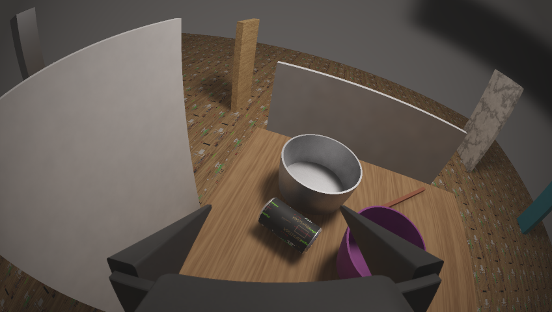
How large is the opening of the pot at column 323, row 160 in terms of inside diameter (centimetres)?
19.4 cm

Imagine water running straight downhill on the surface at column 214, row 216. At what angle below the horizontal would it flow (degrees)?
0°

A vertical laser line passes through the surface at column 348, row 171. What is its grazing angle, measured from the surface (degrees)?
5°

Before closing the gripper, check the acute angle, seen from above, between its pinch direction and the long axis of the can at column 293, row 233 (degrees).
37°

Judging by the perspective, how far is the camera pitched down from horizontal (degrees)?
42°

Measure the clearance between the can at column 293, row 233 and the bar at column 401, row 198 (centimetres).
18.7 cm

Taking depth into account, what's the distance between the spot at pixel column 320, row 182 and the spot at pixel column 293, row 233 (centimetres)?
21.4 cm

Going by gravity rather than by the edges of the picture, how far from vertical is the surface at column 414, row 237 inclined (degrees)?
7°

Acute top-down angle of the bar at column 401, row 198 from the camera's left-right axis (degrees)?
21°

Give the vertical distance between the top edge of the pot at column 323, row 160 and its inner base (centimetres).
9.2 cm

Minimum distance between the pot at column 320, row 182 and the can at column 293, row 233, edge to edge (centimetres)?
3.0 cm

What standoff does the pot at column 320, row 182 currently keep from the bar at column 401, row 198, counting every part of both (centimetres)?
8.0 cm

